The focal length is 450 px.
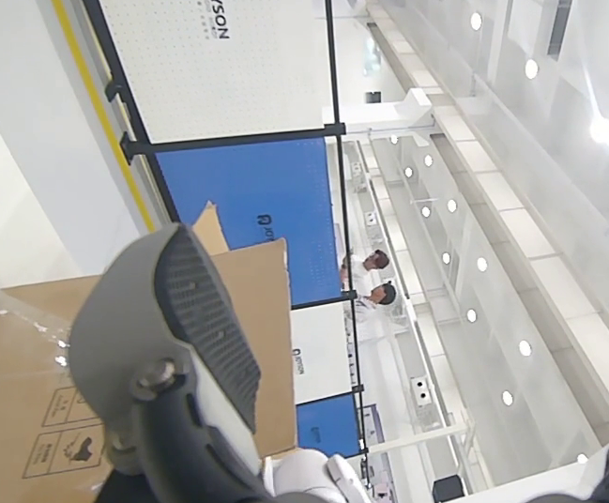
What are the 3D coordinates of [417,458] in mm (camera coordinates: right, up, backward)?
(1363, -2602, -5495)

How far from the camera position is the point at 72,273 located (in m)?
0.65

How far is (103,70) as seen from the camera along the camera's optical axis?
8.213 ft

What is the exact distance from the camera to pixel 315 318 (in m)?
3.82

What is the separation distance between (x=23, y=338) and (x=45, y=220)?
0.24m

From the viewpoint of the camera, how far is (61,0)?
2.15 meters

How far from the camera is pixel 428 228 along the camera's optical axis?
714.9 cm

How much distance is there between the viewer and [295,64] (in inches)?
96.69

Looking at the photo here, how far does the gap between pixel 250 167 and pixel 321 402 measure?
2.46 m

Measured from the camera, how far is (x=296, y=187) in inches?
117.26

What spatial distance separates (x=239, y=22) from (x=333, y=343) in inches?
105.52

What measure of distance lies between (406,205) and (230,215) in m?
4.84

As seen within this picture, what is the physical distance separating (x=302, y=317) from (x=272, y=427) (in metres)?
3.51

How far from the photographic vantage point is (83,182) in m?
2.23

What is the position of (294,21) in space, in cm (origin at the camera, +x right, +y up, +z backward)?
(-6.3, 116.7, -230.8)

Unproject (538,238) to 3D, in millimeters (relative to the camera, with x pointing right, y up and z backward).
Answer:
(2668, 139, -4778)

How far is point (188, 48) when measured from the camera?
7.801 ft

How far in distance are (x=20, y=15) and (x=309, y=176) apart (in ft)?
5.15
